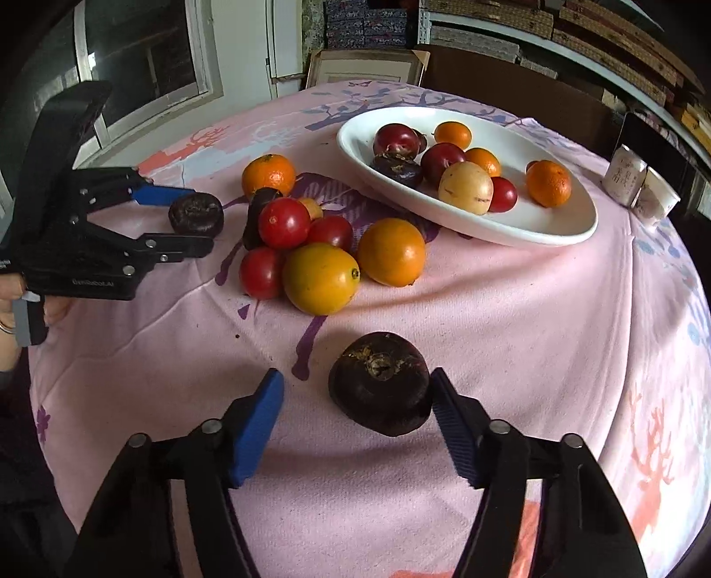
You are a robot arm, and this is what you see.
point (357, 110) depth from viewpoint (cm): 36.3
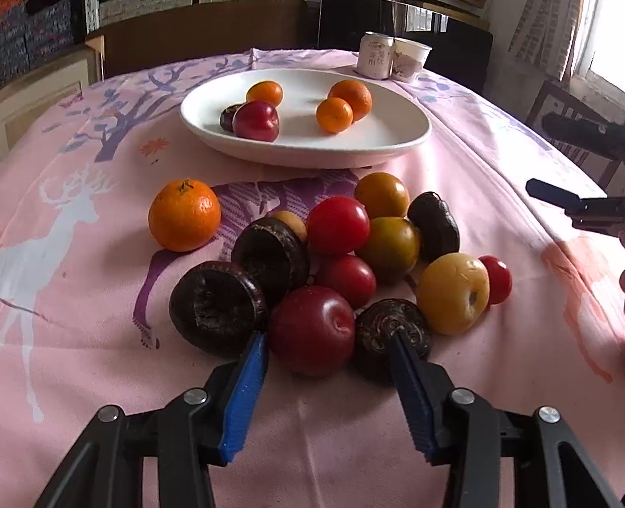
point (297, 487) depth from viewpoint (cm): 9.7
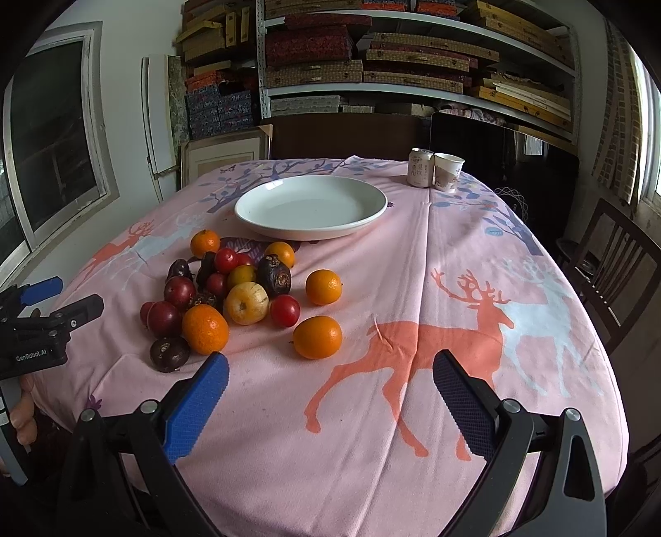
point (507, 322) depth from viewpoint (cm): 22.8
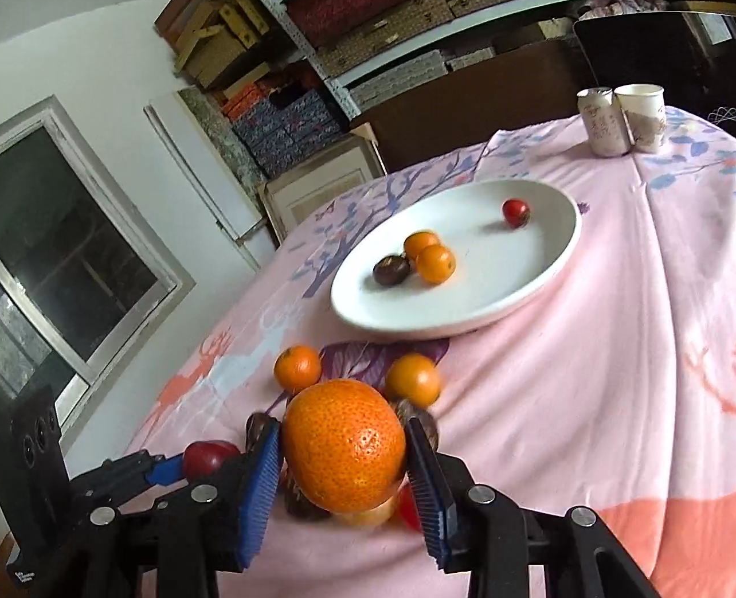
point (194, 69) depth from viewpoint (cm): 132.6
